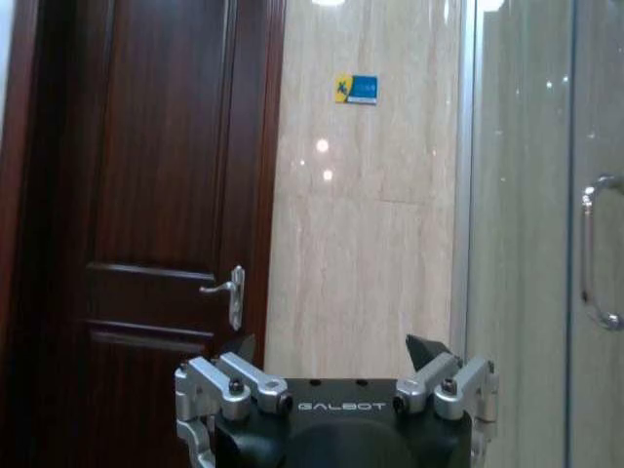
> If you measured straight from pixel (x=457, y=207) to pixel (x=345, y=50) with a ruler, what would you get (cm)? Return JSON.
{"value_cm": 44.7}
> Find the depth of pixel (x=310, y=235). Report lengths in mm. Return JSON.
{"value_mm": 866}
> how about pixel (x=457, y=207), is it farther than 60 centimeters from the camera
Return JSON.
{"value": true}
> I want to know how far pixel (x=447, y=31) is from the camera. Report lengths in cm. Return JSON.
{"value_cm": 88.0}
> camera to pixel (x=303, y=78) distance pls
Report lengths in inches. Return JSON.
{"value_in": 35.4}
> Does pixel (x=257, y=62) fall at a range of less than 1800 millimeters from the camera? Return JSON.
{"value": true}
